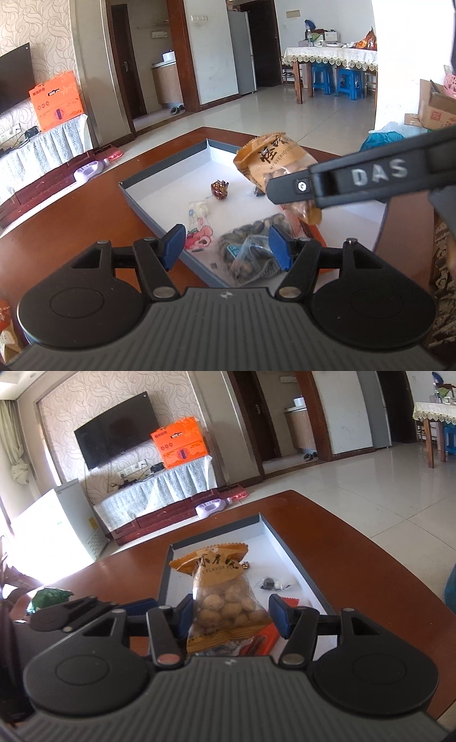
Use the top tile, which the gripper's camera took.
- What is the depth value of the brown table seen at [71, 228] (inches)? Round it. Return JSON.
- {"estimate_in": 11}
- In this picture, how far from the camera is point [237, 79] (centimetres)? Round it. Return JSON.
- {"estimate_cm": 320}
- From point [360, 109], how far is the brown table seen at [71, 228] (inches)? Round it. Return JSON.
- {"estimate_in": 122}
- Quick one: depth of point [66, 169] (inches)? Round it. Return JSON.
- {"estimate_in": 58}
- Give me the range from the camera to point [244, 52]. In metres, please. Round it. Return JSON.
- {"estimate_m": 3.12}
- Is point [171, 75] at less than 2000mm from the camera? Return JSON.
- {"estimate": false}
